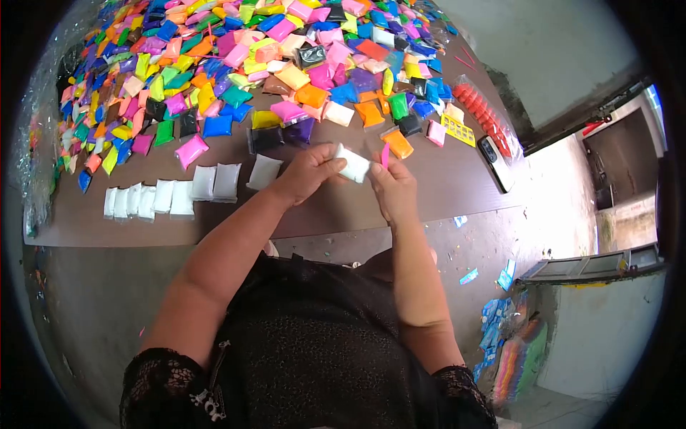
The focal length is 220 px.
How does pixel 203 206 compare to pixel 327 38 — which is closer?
pixel 203 206

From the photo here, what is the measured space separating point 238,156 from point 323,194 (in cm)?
18.0

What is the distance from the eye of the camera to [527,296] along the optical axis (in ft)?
3.853

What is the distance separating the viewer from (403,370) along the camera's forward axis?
203mm

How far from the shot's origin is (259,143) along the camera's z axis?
38.0 centimetres

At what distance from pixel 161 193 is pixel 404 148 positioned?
0.501 metres

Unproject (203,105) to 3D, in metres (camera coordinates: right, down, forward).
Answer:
(-0.278, -0.207, 0.349)

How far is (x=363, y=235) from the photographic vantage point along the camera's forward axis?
1061 millimetres

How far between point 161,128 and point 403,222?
52.5cm

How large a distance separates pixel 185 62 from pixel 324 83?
0.329 metres

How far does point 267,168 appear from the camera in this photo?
0.368 meters

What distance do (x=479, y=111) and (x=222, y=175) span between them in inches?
27.07

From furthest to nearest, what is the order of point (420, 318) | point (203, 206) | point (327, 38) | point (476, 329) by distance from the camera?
point (476, 329) → point (327, 38) → point (203, 206) → point (420, 318)

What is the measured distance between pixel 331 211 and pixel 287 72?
298mm

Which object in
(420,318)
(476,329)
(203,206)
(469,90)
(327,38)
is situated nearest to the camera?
(420,318)

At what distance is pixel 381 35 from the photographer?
416mm

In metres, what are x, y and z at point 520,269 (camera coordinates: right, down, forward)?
(1.418, 0.491, 1.241)

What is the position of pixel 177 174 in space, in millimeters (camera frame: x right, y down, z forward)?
(-325, -67, 347)

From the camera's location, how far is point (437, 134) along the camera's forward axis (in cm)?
46.6

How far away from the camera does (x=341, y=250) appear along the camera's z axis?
102.9 cm

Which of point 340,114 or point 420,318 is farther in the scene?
point 340,114

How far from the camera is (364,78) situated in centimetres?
41.0

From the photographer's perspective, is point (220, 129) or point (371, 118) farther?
point (371, 118)
